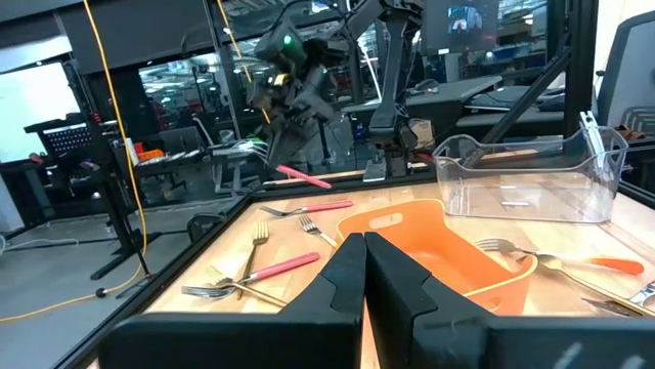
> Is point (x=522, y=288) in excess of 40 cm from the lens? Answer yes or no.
No
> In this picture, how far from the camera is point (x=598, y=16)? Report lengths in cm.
About 60 cm.
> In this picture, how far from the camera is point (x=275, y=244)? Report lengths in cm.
Estimated at 57 cm.
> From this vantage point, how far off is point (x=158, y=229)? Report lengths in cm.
That's 331 cm.
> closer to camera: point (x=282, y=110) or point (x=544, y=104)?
Point (x=282, y=110) is the nearer one.
